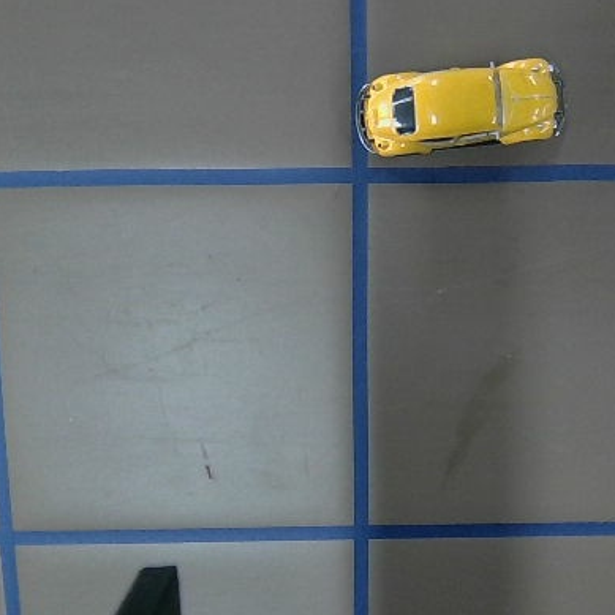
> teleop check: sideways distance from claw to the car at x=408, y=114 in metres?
0.020 m to the right
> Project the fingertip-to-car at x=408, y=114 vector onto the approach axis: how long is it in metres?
0.278 m
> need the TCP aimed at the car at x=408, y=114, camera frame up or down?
Up
